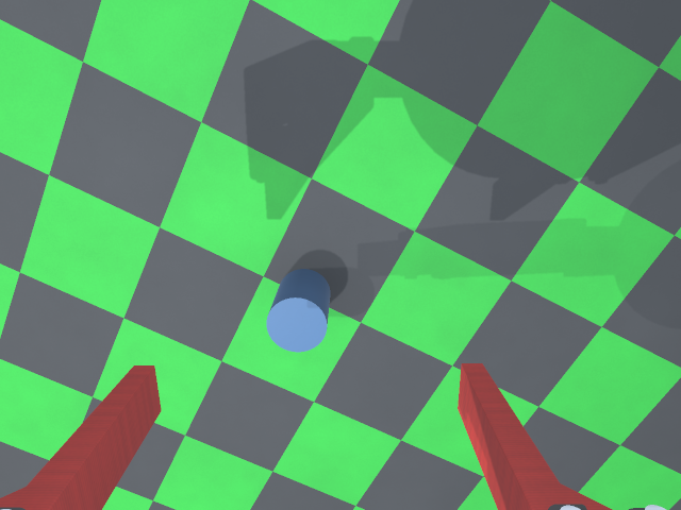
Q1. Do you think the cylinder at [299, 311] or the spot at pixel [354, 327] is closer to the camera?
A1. cylinder at [299, 311]

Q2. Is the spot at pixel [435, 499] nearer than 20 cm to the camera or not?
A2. nope

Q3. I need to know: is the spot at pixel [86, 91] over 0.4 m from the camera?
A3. nope

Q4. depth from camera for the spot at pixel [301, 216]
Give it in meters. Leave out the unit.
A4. 0.229

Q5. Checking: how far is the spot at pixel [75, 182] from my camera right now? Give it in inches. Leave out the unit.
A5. 8.9

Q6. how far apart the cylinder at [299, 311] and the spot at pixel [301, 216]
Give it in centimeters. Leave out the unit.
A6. 5.1

